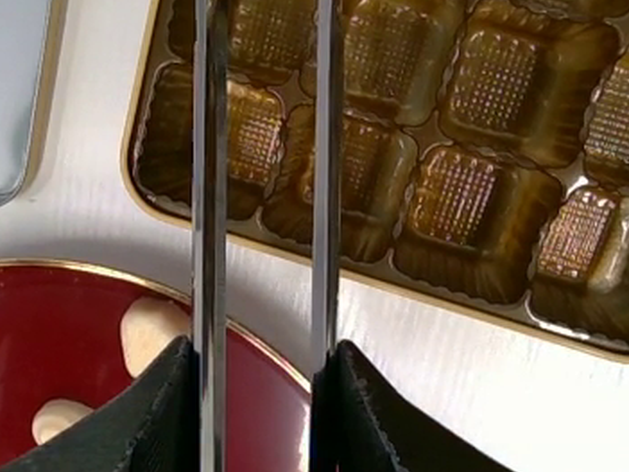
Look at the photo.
Operator: Is it pixel (43,428) or pixel (83,460) that's farther from the camera? Return JSON.
Robot: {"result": "pixel (43,428)"}
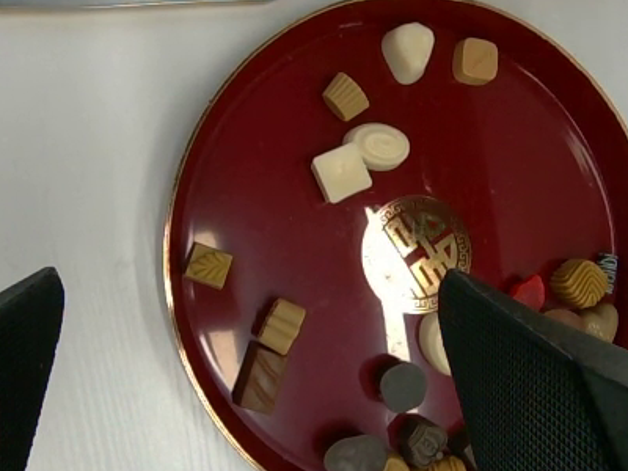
Operator: Is it pixel (520,419) or pixel (303,327) that's farther from the camera? Return JSON.
Robot: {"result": "pixel (303,327)"}
